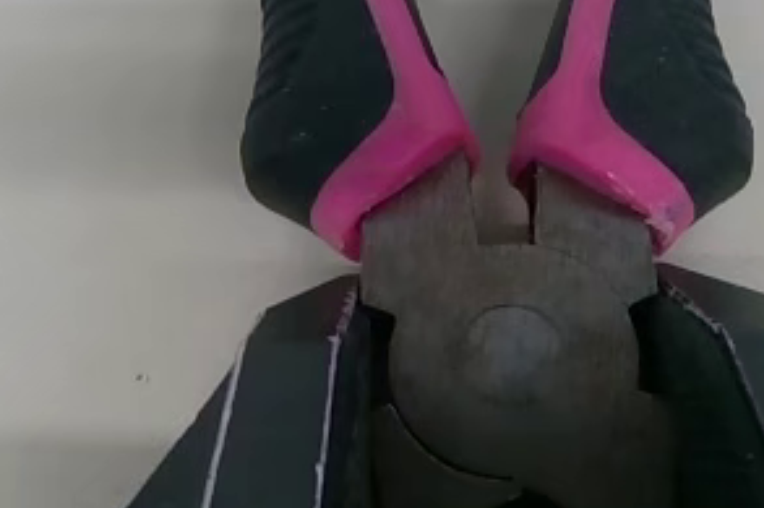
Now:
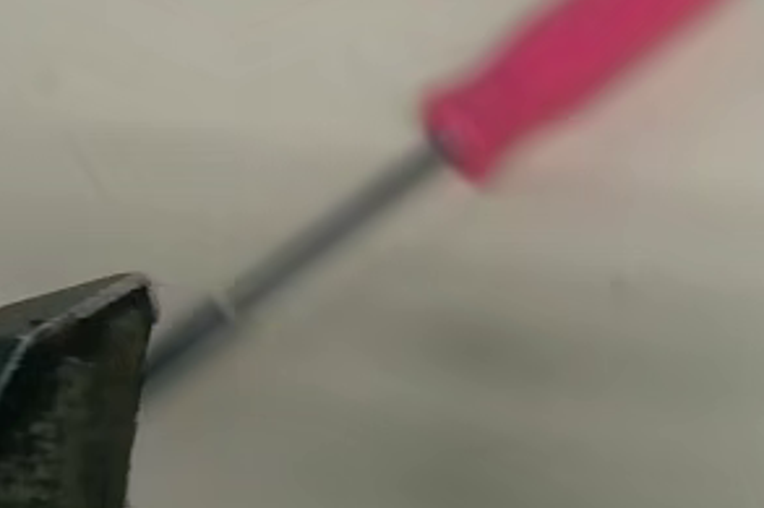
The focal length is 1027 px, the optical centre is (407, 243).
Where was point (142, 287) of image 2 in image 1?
on the gripper
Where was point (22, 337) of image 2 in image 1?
on the gripper
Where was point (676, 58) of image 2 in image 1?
out of view
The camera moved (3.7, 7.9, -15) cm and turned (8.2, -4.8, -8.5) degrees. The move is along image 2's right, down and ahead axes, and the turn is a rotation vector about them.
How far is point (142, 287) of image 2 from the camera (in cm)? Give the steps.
Match in image 1: it moves with the camera, so can't triangulate
Depth by eye ≈ 9.7 cm
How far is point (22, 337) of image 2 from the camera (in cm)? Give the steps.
Match in image 1: it moves with the camera, so can't triangulate
Depth by eye ≈ 7.2 cm
